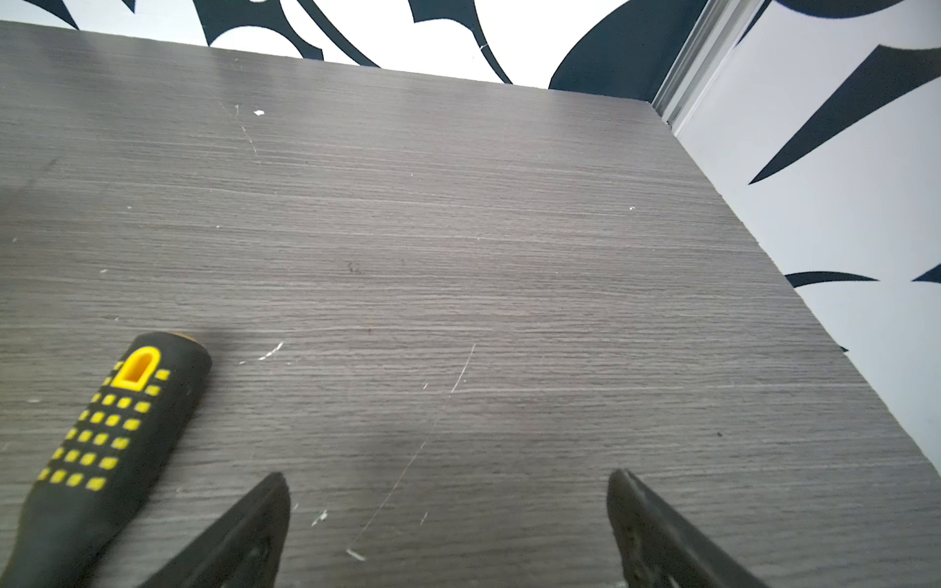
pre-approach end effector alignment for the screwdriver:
left by 115 mm / down by 12 mm
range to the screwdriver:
103 mm
